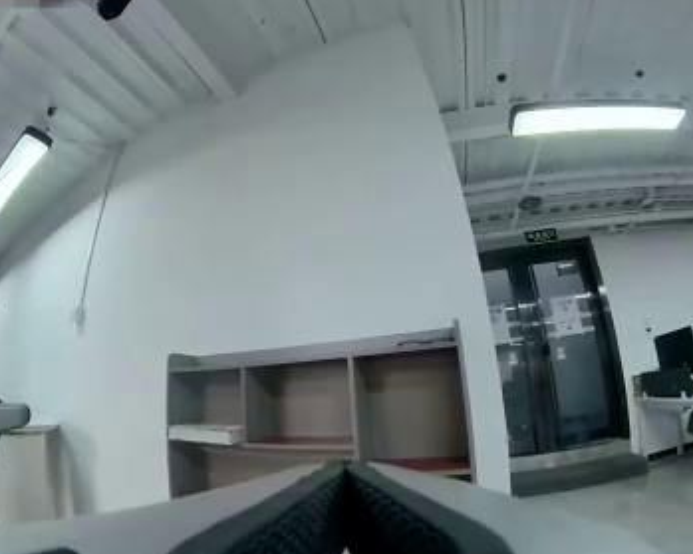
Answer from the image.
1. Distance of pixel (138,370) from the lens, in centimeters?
110 centimeters
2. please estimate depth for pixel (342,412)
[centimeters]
79 centimeters
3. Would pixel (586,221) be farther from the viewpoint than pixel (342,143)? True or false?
true
